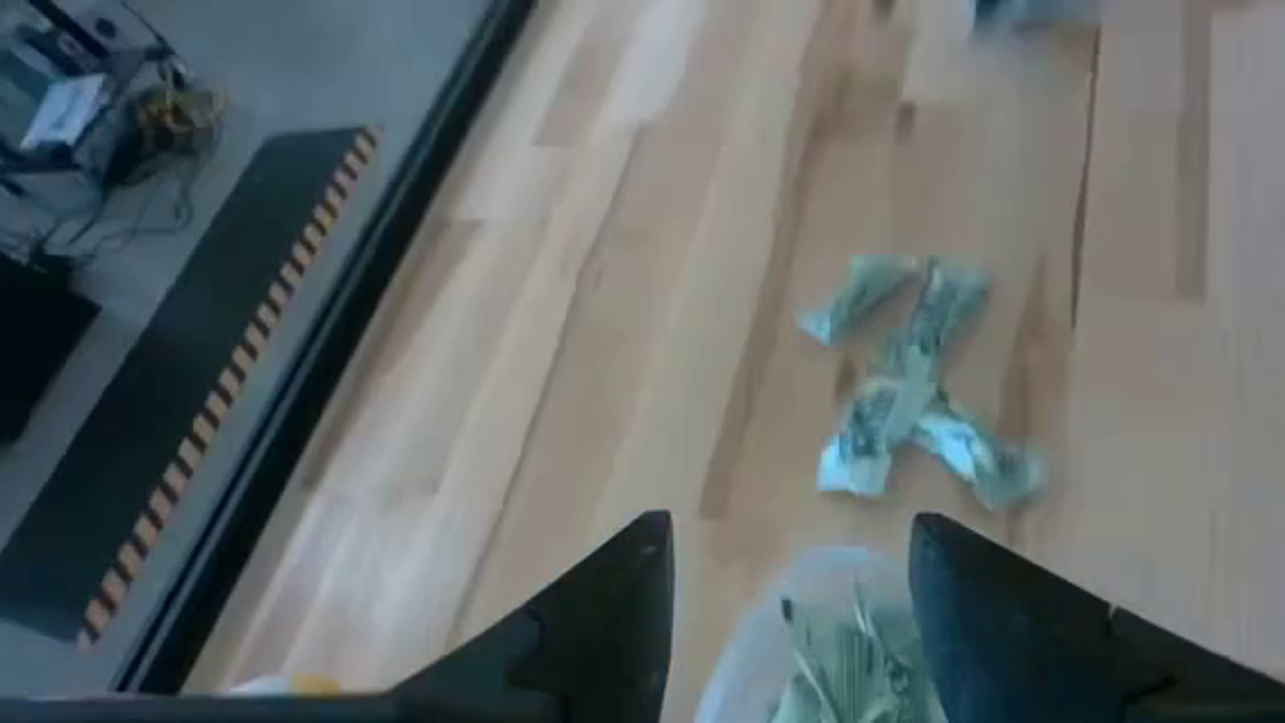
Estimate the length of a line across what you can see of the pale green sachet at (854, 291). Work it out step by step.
True size ~ 5.1 cm
Opposite edges: (807, 331), (896, 257)
Size in pixels = sqrt((896 - 807)**2 + (331 - 257)**2) = 116 px
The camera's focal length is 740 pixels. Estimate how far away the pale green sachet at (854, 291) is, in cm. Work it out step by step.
Depth = focal length * true size / size in pixels = 740 * 5.1 / 116 = 32.5 cm
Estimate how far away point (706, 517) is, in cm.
29.3
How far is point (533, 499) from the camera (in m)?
0.324
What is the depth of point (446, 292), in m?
0.403
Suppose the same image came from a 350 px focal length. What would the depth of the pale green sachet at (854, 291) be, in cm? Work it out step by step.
Depth = focal length * true size / size in pixels = 350 * 5.1 / 116 = 15.4 cm
